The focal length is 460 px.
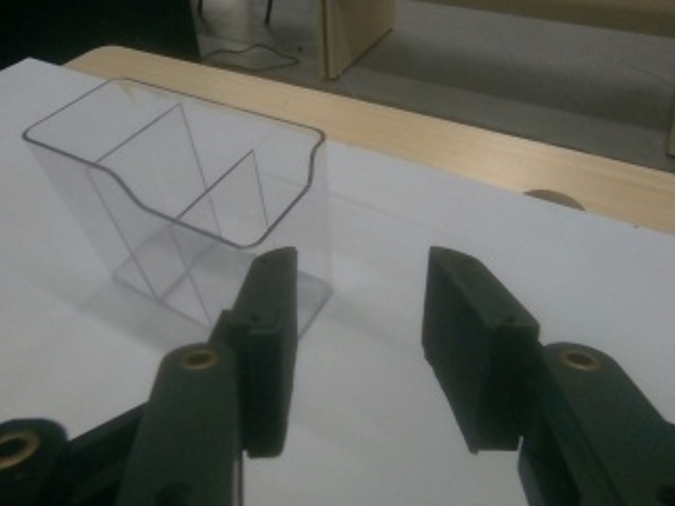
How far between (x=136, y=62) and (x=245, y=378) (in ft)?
1.82

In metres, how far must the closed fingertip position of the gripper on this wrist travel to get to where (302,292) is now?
0.12

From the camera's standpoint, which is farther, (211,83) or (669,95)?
(669,95)

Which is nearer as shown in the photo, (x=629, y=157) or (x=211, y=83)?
(x=211, y=83)

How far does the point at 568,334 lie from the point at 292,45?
6.786ft

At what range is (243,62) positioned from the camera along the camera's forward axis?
1953 mm

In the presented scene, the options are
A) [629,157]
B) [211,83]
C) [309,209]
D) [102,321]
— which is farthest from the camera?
[629,157]

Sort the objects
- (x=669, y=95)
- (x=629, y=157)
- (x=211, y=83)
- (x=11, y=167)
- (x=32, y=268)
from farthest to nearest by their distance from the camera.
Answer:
(x=669, y=95) > (x=629, y=157) > (x=211, y=83) > (x=11, y=167) > (x=32, y=268)

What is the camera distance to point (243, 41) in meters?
2.09

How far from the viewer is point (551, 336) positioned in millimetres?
241

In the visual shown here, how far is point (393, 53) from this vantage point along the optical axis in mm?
2009

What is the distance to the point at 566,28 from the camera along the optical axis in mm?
2155

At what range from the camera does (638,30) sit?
52.69 inches

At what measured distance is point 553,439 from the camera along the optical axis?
62mm

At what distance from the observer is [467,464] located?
7.83 inches

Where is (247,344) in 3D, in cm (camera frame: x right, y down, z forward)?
(-1.4, 1.4, 7.2)

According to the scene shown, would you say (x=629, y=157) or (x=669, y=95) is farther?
(x=669, y=95)

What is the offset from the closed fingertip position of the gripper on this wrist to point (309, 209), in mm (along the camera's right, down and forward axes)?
(-17, -25, 84)

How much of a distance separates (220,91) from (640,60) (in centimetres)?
210.3

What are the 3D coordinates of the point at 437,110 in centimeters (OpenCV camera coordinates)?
(36.6, -52.3, 169.7)

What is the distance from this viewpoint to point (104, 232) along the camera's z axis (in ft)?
0.74

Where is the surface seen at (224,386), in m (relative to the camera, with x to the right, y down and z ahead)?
(-0.016, 0.019, 0.063)

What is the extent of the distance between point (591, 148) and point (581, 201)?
1.39 m

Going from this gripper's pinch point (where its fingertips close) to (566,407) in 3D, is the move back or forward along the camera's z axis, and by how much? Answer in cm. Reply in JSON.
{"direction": "back", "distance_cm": 5.2}

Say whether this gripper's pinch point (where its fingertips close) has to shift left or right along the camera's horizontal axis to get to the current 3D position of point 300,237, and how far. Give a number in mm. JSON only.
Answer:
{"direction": "left", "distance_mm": 21}

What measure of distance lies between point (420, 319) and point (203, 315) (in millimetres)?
116

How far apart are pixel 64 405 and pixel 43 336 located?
4.9cm
